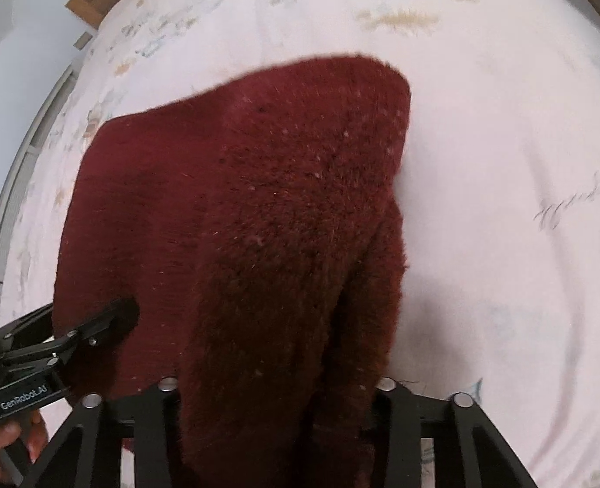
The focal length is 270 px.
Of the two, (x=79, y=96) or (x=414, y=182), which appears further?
(x=79, y=96)

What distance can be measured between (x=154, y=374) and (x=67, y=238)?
0.417 ft

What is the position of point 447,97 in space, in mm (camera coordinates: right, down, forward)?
(101, -99, 143)

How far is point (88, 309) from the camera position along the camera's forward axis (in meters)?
0.136

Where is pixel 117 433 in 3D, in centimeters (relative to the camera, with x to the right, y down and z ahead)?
(-5.7, 5.9, 5.5)

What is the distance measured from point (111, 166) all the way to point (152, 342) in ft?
0.428

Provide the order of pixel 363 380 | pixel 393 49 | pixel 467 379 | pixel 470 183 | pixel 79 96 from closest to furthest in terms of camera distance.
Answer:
pixel 363 380 < pixel 467 379 < pixel 470 183 < pixel 393 49 < pixel 79 96

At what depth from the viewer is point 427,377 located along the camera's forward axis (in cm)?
11.0

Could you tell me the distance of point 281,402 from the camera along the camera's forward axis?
71 mm

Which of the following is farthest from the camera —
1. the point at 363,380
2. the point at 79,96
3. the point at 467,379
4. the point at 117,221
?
the point at 79,96

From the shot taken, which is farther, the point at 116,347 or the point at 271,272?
the point at 116,347

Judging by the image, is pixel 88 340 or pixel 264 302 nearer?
pixel 264 302

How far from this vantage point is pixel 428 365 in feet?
0.367

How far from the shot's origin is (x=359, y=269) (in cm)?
9.0

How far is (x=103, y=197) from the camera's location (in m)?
0.152

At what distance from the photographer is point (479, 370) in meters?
0.101

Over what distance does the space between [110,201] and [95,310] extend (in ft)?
0.245

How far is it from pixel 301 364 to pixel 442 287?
85 millimetres

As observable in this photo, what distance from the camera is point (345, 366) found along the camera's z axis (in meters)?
0.078

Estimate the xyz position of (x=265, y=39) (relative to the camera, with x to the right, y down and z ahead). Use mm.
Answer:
(-32, -225, 233)

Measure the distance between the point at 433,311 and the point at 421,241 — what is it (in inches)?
1.42

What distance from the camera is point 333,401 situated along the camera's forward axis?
0.073 metres

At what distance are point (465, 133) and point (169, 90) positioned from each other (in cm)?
32.4
